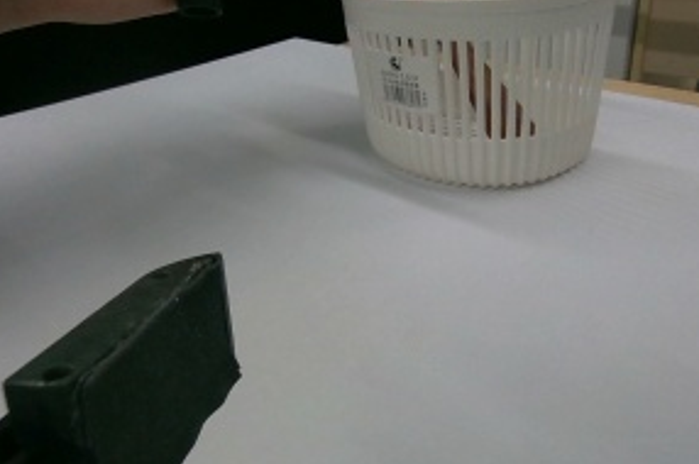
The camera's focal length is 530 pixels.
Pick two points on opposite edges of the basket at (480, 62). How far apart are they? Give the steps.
Physical size ≈ 13.7 cm
Edge pixels: (359, 92), (602, 63)
Apparent size = √((602 − 359)² + (92 − 63)²) = 245 px
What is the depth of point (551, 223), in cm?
27.0
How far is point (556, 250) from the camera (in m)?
0.249
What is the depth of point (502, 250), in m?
0.251
